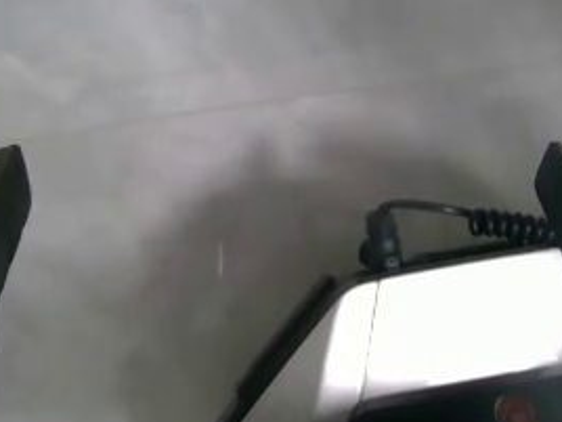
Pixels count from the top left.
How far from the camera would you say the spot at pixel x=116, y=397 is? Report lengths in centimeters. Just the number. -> 74.8
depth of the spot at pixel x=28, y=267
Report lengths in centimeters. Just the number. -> 73.2
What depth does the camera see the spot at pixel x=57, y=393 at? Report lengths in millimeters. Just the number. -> 739
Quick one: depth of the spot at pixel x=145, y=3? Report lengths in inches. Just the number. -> 29.5
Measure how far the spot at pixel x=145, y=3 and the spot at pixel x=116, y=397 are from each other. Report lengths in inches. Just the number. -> 17.3
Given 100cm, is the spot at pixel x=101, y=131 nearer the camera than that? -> Yes.
